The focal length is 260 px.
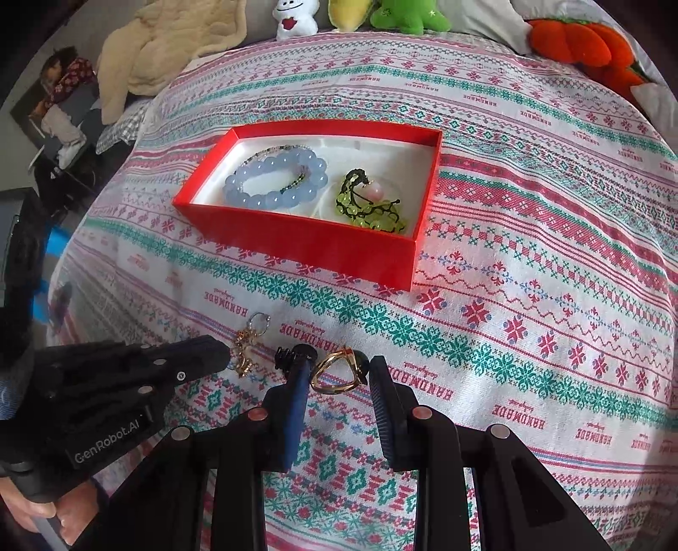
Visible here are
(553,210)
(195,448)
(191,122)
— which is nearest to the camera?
(195,448)

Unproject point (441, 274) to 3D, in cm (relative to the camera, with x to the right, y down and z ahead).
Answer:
(6.3, -1.5, 15.5)

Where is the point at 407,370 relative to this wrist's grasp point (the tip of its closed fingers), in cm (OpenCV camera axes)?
(3.5, 0.3, 0.7)

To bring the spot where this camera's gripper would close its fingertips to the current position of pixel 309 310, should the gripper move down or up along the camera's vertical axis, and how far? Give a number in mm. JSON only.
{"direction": "up", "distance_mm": 29}

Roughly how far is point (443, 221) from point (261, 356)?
154 millimetres

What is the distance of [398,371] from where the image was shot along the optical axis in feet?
0.450

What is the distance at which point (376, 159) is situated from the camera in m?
0.153

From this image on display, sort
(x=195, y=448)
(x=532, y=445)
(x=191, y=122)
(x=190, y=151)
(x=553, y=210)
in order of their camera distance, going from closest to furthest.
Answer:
(x=195, y=448)
(x=532, y=445)
(x=553, y=210)
(x=190, y=151)
(x=191, y=122)

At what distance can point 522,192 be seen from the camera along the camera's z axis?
15.4 centimetres

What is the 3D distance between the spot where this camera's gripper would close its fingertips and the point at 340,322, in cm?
3.3

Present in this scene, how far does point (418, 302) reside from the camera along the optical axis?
0.491 feet

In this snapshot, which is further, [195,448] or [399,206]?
[399,206]

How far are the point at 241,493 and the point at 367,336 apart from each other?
11.1cm

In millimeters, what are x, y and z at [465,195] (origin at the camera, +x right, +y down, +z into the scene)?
(95, -78, 171)

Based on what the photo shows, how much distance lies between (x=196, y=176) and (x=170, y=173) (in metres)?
0.134

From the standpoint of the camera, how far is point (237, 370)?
0.162 m

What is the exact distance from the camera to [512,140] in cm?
18.2

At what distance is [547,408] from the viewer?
112 mm

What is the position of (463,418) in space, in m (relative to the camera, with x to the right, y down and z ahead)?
(0.070, 0.068, 0.125)

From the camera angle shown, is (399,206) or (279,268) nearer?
(399,206)

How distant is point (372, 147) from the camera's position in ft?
0.509

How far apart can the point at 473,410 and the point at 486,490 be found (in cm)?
8.1

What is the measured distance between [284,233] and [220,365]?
8.6cm

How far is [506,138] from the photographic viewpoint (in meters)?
0.181

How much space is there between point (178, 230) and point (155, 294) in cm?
6.9

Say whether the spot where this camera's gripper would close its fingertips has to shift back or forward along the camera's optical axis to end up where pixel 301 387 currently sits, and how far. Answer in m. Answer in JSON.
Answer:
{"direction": "back", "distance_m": 0.032}
